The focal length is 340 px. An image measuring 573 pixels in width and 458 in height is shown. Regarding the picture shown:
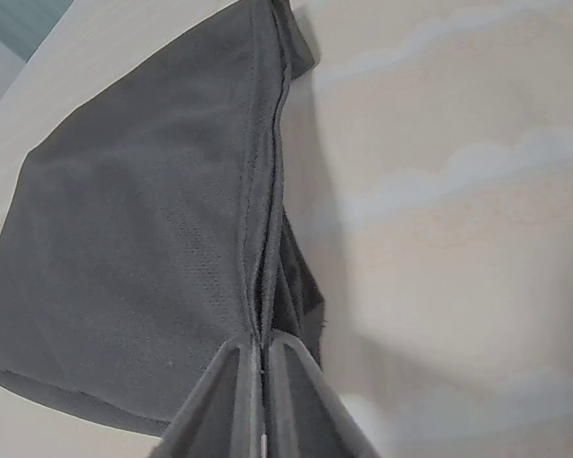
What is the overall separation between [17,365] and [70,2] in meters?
2.187

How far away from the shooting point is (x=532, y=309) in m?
0.089

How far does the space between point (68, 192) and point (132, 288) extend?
11.2 centimetres

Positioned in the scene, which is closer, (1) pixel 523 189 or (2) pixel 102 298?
(1) pixel 523 189

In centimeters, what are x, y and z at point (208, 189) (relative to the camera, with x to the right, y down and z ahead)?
(-3.5, -1.7, 15.0)

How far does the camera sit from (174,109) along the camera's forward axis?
0.186 m

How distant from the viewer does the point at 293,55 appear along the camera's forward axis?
0.163 m

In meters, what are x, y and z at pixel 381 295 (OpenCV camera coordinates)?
(0.032, 0.023, 0.113)

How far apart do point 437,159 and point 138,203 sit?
0.144m

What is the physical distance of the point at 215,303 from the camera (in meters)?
0.125

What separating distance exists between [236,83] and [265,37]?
30mm

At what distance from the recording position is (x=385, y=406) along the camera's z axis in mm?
99

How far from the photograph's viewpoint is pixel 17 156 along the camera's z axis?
0.387m

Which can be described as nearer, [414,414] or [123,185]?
[414,414]

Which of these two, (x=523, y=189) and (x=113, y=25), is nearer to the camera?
(x=523, y=189)

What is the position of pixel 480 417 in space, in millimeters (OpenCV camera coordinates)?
(55, 55, 86)

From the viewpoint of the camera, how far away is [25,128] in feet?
1.416

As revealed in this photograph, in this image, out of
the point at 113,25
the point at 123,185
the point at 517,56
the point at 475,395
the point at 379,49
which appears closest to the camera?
the point at 475,395

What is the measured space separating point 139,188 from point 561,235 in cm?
18.7

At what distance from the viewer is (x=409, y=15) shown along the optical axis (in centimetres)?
15.2

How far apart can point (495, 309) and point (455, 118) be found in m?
0.072

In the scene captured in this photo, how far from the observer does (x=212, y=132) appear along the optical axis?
163mm

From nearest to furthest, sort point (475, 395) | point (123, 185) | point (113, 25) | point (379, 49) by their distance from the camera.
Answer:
point (475, 395), point (379, 49), point (123, 185), point (113, 25)
